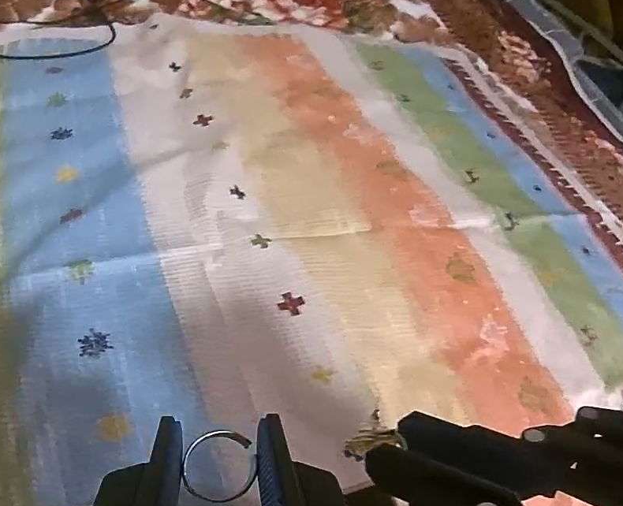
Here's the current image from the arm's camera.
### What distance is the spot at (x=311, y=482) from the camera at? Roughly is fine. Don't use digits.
Eighty-eight millimetres.

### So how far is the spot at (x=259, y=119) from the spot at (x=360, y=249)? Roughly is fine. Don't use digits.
One hundred eighty-nine millimetres.

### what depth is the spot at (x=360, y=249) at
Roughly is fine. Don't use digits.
Four hundred fourteen millimetres.

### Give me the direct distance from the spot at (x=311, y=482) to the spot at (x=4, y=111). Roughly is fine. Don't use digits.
Four hundred seventy millimetres.

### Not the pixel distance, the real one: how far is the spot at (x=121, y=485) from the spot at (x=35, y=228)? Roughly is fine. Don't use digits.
Three hundred two millimetres.

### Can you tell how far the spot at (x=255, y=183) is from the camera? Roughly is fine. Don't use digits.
Four hundred twenty-four millimetres.

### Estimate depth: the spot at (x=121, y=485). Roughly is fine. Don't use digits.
Eighty-one millimetres.

